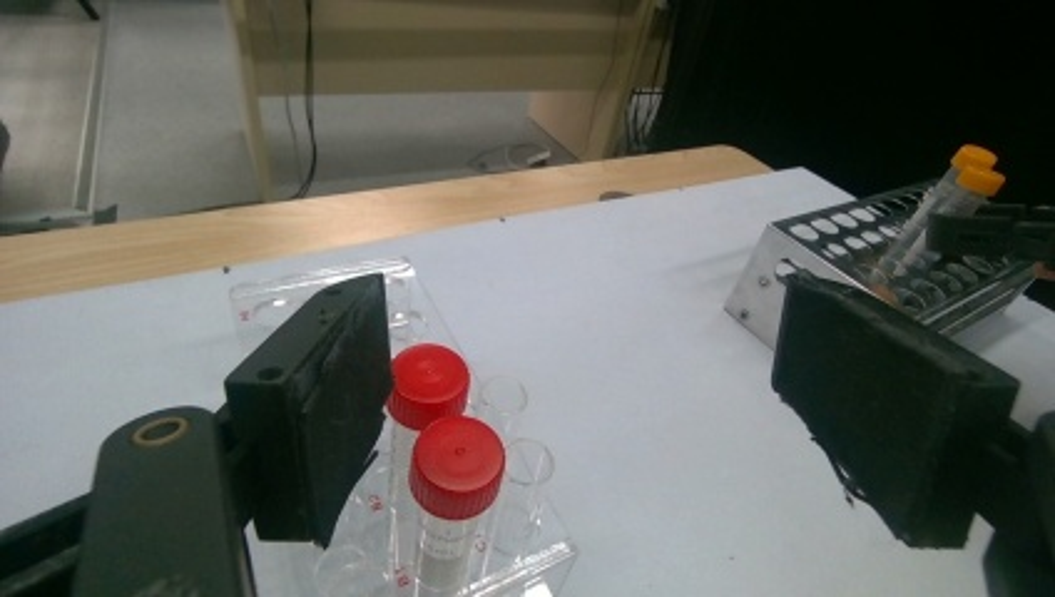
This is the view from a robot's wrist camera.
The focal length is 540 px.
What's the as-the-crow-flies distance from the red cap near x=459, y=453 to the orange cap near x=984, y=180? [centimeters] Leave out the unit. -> 35.4
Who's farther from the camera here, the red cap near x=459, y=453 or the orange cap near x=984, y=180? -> orange cap
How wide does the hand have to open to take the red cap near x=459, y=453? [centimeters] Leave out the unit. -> 2.0
